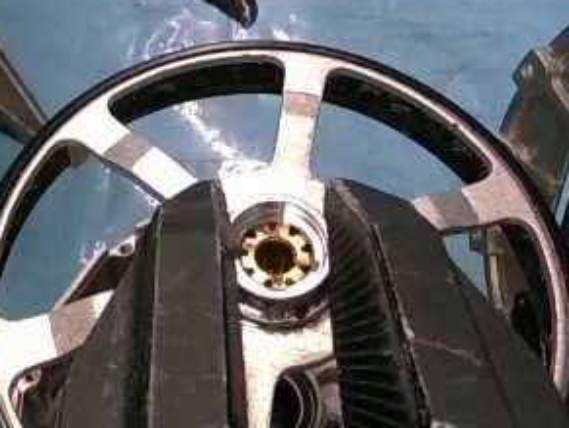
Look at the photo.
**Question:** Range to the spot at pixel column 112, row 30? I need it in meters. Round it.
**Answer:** about 0.27 m

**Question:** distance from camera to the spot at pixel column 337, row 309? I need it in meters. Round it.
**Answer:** about 0.09 m

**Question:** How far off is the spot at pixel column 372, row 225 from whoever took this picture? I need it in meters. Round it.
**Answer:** about 0.08 m

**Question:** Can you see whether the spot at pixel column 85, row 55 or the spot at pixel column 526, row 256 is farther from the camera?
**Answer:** the spot at pixel column 85, row 55

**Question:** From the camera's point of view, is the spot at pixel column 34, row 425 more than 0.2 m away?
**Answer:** no

